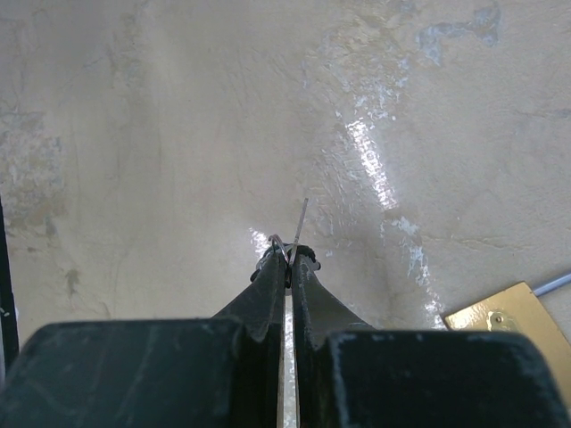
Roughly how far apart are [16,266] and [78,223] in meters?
0.08

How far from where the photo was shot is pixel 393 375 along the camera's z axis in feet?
0.10

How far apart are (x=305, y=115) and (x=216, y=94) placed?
3.29 inches

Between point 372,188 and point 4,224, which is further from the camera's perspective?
point 4,224

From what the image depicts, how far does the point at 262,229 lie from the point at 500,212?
16.1 cm

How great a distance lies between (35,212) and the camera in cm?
33.4

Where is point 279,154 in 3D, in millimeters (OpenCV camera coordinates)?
(-10, -50, 271)

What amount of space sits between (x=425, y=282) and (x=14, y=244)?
371mm

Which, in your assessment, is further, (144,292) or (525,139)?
(144,292)

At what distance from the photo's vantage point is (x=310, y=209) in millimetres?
256

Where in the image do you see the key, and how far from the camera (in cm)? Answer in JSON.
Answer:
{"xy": [301, 222], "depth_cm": 25.4}

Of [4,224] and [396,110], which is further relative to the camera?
[4,224]

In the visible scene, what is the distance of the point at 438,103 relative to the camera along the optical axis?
24.3cm

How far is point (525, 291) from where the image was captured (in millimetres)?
197

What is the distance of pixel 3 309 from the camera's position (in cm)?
32.8

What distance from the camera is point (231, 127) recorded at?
28.7 cm

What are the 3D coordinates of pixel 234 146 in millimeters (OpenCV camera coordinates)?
(-47, -59, 284)

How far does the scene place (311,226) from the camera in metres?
0.25
